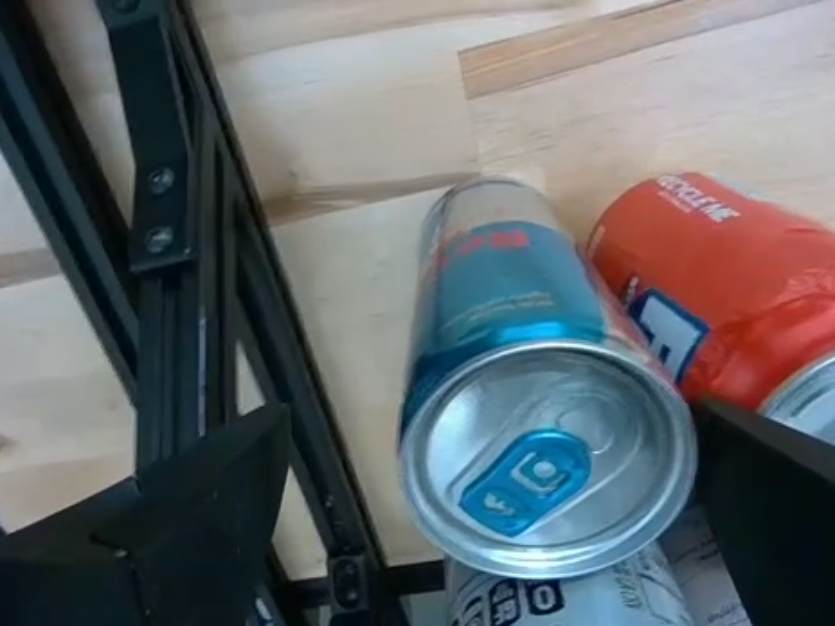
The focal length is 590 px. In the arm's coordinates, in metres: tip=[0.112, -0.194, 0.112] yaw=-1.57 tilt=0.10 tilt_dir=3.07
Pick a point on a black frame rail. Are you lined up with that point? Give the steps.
Black frame rail: pixel (177, 279)
Spot straight below the gripper: (476, 430)
Gap right in the picture ≈ -0.083 m
Gap up in the picture ≈ 0.003 m
Picture right, in the arm's axes = (cos(yaw), sin(yaw)) = (cos(-1.57), sin(-1.57)) = (0.001, -1.000)
Picture up, in the arm's axes = (-sin(yaw), cos(yaw)) = (1.000, 0.001)
Move = gap right × picture right + gap up × picture up = -0.083 × (0.001, -1.000) + 0.003 × (1.000, 0.001) = (0.003, 0.083) m
Goal = tip + move = (0.112, -0.194) + (0.003, 0.083) = (0.115, -0.111) m
Distance to move = √(0.003² + 0.083²) = 0.083 m
Lined up (within 0.02 m)? 0.083 ≥ 0.02, so no
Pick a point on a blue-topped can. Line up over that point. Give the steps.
Blue-topped can: pixel (549, 438)
Spot straight below the gripper: (476, 430)
Gap right in the picture ≈ 0.013 m
Gap up in the picture ≈ 0.001 m
Picture right, in the arm's axes = (cos(yaw), sin(yaw)) = (cos(-1.57), sin(-1.57)) = (0.001, -1.000)
Picture up, in the arm's axes = (-sin(yaw), cos(yaw)) = (1.000, 0.001)
Move = gap right × picture right + gap up × picture up = 0.013 × (0.001, -1.000) + 0.001 × (1.000, 0.001) = (0.001, -0.013) m
Goal = tip + move = (0.112, -0.194) + (0.001, -0.013) = (0.113, -0.207) m
Distance to move = √(0.001² + (-0.013)²) = 0.013 m
Already lined up (within 0.02 m)? 0.013 < 0.02, so yes
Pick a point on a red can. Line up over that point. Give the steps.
Red can: pixel (805, 330)
Spot straight below the gripper: (476, 430)
Gap right in the picture ≈ 0.071 m
Gap up in the picture ≈ 0.011 m
Picture right, in the arm's axes = (cos(yaw), sin(yaw)) = (cos(-1.57), sin(-1.57)) = (0.001, -1.000)
Picture up, in the arm's axes = (-sin(yaw), cos(yaw)) = (1.000, 0.001)
Move = gap right × picture right + gap up × picture up = 0.071 × (0.001, -1.000) + 0.011 × (1.000, 0.001) = (0.011, -0.071) m
Goal = tip + move = (0.112, -0.194) + (0.011, -0.071) = (0.123, -0.265) m
Distance to move = √(0.011² + (-0.071)²) = 0.072 m
Already lined up (within 0.02 m)? 0.072 ≥ 0.02, so no
